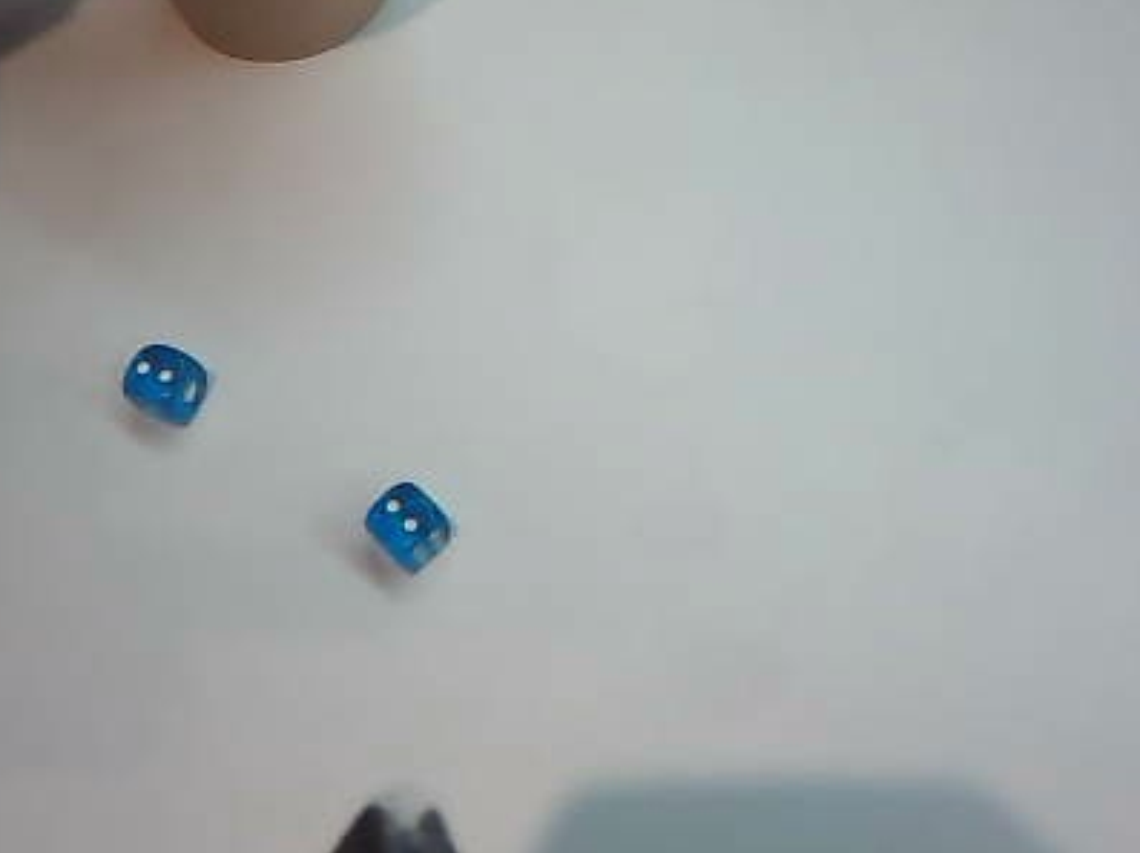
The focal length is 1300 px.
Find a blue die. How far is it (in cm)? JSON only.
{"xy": [406, 521], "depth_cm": 23.3}
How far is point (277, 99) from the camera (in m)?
0.294
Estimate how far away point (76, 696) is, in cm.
23.6
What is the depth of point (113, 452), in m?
0.258
